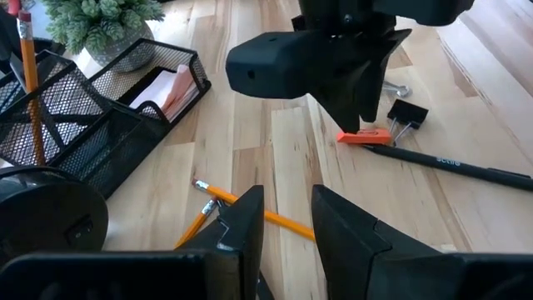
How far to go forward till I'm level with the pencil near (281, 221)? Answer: Around 10.1 cm to go.
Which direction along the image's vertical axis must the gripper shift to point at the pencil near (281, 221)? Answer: Head down to aim at the pencil near (281, 221).
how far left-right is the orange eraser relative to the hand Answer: 8.5 cm to the right.
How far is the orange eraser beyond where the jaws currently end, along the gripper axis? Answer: Roughly 15.0 cm.
